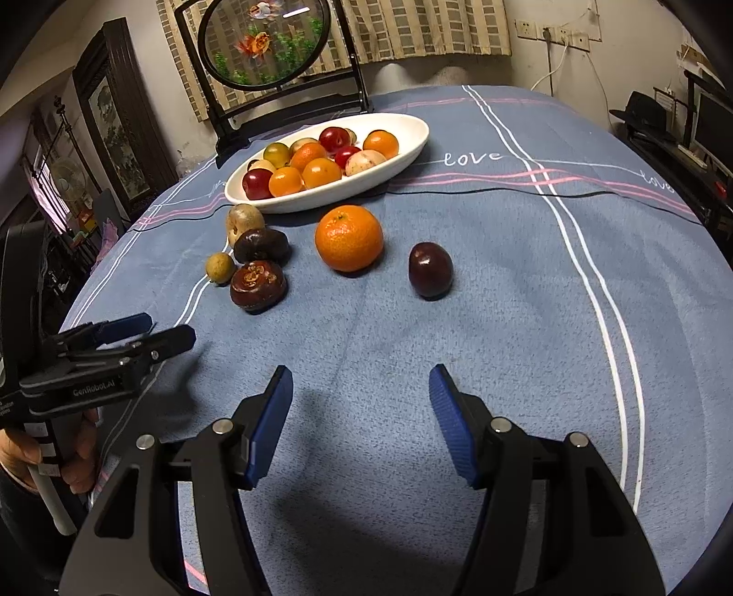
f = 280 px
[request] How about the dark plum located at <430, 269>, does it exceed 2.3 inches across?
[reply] no
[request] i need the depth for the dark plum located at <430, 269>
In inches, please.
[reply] 5.9
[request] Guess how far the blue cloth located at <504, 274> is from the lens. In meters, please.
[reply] 0.158
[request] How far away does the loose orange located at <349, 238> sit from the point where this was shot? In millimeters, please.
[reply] 171
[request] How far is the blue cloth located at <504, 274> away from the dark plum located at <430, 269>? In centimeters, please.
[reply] 5.1
